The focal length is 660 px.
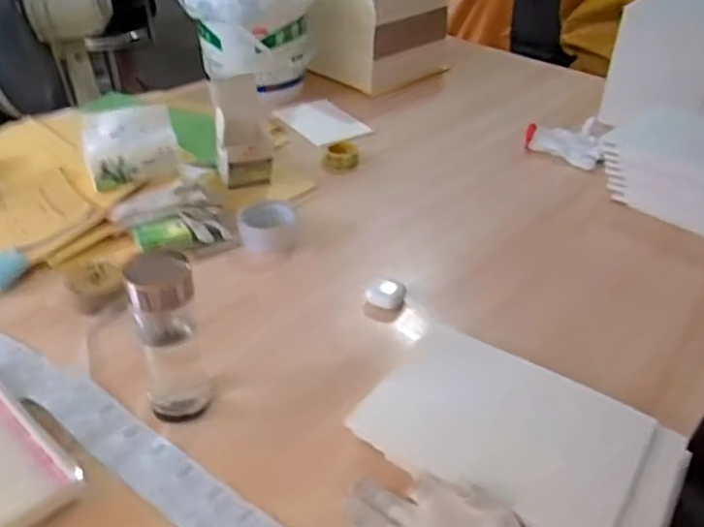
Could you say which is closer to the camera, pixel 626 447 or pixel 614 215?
pixel 626 447

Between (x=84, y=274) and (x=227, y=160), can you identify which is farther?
(x=227, y=160)

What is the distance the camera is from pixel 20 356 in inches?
30.19

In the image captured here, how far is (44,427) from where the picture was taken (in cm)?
67.7

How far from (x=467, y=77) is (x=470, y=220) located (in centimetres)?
58.5

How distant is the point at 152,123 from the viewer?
1.053 metres

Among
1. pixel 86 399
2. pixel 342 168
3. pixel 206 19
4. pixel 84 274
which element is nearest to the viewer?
pixel 86 399

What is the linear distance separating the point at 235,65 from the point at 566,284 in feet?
2.668

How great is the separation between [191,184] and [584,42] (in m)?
1.688

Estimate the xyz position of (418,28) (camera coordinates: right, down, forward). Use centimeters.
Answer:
(15.4, -54.4, 152.0)

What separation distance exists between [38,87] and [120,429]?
41.27 inches

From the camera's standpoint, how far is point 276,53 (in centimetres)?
136.1

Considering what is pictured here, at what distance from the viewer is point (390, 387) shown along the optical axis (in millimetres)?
677

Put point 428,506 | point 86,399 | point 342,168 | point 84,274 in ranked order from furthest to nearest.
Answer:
point 342,168 > point 84,274 > point 86,399 > point 428,506

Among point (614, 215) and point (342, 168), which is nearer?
point (614, 215)

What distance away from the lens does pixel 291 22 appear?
136.4cm

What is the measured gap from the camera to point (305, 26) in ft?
4.646

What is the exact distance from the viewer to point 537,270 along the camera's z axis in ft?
3.384

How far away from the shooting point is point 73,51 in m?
1.380

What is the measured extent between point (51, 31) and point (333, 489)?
1.100 meters

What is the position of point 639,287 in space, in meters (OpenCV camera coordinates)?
(0.410, 0.034, 0.937)

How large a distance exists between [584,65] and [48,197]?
186.8cm

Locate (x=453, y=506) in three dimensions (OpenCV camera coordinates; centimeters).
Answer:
(9.1, 21.9, 59.4)
